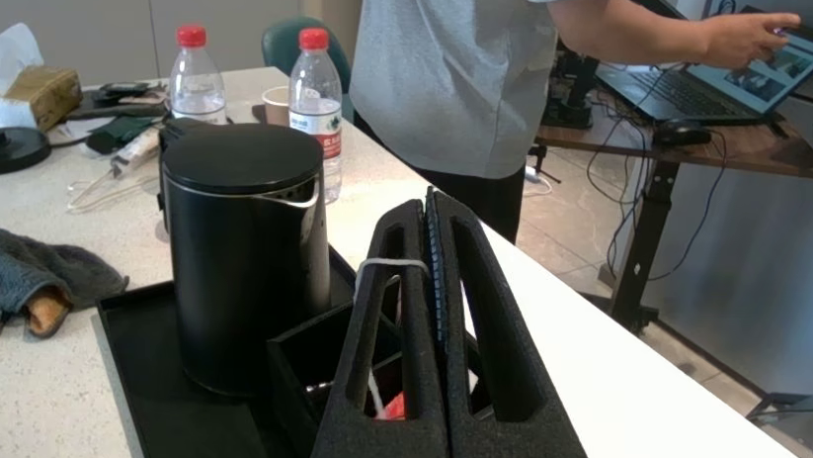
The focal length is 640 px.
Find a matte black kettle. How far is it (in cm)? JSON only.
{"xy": [241, 169], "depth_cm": 44.8}
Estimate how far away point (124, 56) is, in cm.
204.1
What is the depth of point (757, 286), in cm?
149.0
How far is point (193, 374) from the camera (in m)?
0.523
